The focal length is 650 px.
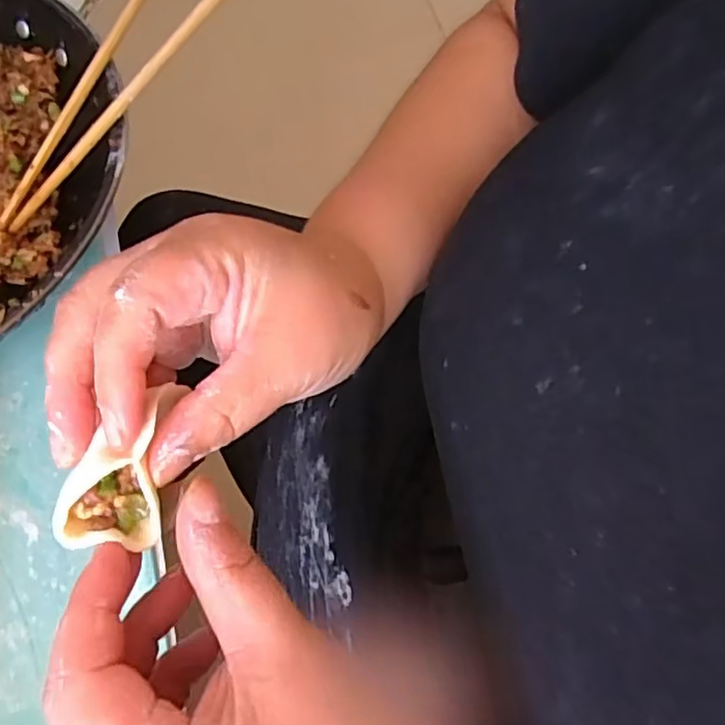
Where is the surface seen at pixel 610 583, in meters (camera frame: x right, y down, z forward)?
(0.058, 0.054, 0.174)

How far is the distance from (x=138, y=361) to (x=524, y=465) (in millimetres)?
112

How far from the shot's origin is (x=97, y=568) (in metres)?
0.166

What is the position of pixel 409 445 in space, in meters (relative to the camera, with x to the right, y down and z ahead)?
(0.017, 0.037, 0.302)

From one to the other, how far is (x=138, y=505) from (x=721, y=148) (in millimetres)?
179

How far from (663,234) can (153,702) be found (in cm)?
17.1

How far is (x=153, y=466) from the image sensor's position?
6.93 inches

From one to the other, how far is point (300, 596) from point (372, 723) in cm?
16.2

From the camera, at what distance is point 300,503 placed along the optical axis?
327 millimetres

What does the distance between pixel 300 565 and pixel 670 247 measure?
0.216 m

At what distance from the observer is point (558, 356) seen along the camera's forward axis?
0.625 feet

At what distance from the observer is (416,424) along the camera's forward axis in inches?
12.01

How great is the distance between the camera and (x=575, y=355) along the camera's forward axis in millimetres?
188

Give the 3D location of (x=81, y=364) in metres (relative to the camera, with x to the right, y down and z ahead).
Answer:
(-0.083, 0.001, 0.177)

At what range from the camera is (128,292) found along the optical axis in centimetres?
16.8

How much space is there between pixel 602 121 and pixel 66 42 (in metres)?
0.336

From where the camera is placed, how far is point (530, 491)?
0.192 meters

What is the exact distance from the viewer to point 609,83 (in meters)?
0.217
